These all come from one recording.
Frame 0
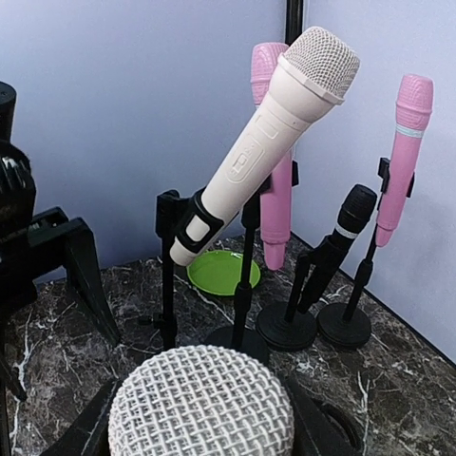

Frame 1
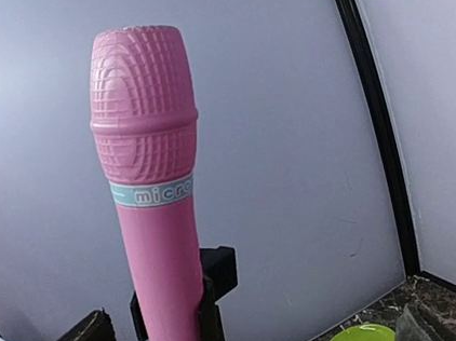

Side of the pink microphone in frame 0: right.
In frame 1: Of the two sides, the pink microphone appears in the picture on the left.
